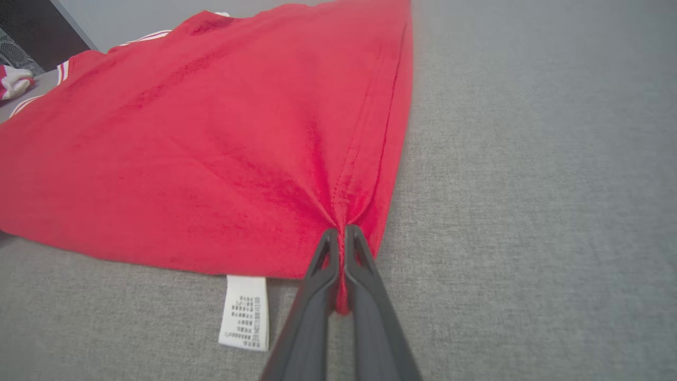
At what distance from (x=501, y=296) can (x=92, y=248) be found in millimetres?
212

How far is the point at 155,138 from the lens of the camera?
0.186 meters

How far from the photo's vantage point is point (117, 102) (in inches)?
8.69

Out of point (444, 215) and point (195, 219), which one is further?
point (195, 219)

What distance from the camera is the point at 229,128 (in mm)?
177

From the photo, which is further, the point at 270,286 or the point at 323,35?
the point at 323,35

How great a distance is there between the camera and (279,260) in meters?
0.122

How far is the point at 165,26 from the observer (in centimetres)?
62.4

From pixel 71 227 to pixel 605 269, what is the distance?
279 mm

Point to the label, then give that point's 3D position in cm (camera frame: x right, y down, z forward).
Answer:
(244, 312), at (-4.1, 4.4, 11.4)

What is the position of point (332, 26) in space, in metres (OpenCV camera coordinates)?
(-0.005, -0.164, 0.227)

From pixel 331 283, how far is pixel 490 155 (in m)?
0.113

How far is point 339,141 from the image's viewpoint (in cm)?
15.0

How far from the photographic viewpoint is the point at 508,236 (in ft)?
0.374

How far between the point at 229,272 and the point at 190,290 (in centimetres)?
2.2

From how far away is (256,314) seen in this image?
0.112 metres

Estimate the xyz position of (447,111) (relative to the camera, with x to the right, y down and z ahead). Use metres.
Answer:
(0.066, -0.061, 0.156)

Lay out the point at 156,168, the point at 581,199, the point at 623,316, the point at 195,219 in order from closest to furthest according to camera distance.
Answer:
the point at 623,316 → the point at 581,199 → the point at 195,219 → the point at 156,168
